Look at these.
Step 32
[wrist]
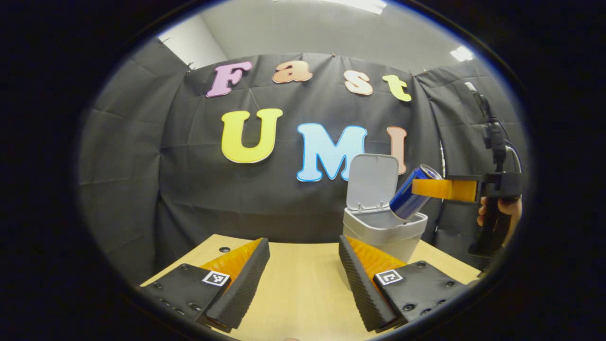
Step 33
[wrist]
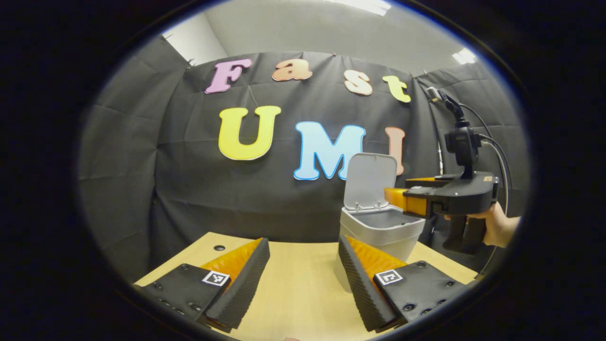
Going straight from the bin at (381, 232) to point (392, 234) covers 37 millimetres.
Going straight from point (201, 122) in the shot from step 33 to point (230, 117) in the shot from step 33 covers 190 millimetres.
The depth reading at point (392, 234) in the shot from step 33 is 287 millimetres.
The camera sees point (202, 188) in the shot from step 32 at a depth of 708 millimetres.
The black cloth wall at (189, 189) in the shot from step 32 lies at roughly 701 millimetres from the camera.
